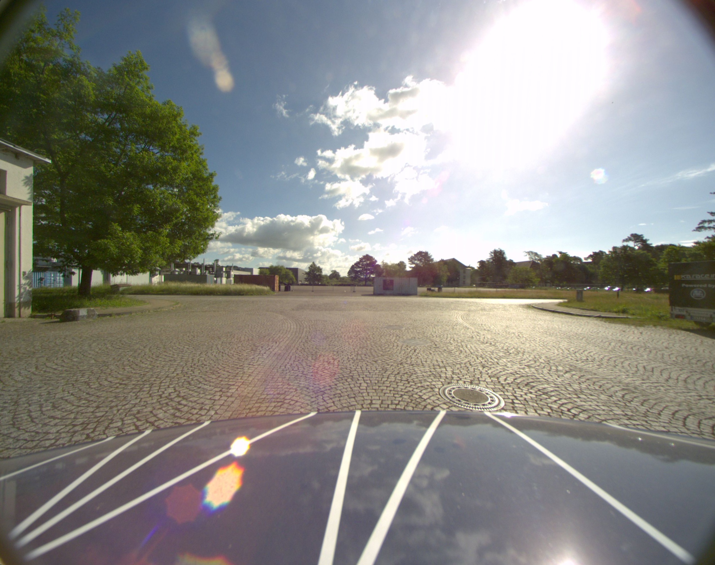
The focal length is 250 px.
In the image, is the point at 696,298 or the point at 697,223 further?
the point at 697,223

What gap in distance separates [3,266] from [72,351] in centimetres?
633

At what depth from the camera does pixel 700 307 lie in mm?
8441

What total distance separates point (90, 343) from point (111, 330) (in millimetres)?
1922

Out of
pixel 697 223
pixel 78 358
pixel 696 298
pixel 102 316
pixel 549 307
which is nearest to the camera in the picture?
pixel 78 358

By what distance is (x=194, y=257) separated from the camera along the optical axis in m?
17.9

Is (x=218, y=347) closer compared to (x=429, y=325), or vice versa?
(x=218, y=347)

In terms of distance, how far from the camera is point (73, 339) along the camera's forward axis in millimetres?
6489

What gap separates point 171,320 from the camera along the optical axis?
1000 cm

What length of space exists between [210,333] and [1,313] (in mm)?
6965

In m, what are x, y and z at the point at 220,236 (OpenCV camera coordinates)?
(-9.76, -3.41, 17.73)

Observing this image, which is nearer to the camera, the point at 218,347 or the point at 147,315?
the point at 218,347

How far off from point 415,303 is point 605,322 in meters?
10.6

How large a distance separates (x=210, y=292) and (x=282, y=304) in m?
17.1

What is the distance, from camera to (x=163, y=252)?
1331 centimetres

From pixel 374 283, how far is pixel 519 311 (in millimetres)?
24079

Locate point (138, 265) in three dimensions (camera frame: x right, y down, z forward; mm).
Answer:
(-10364, -943, 11813)

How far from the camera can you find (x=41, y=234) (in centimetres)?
1109

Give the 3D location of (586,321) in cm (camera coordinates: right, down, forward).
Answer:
(960, 154, 1059)

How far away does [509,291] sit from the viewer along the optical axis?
120 feet

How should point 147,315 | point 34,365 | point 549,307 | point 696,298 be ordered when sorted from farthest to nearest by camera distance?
point 549,307 → point 147,315 → point 696,298 → point 34,365

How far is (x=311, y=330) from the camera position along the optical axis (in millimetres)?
8734

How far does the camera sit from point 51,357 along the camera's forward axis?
5.09 metres
